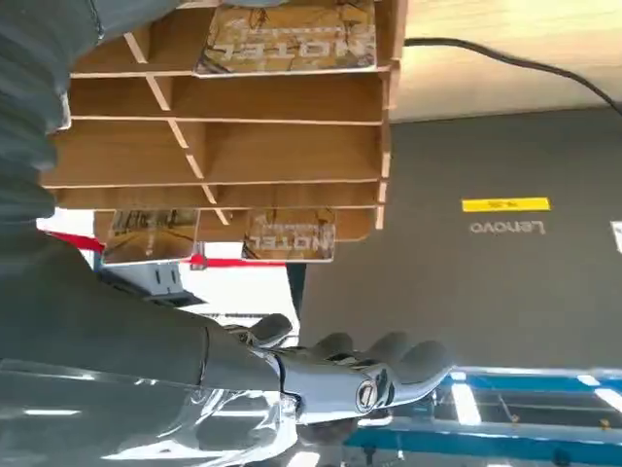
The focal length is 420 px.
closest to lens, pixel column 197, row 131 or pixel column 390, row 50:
Pixel column 390, row 50.
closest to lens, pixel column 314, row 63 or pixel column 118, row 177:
Pixel column 314, row 63.
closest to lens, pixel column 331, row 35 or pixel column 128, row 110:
Pixel column 331, row 35.
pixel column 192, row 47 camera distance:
19.1 centimetres.
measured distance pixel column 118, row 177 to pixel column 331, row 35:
16.5 centimetres.
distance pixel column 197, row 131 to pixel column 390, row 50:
12.1 centimetres.
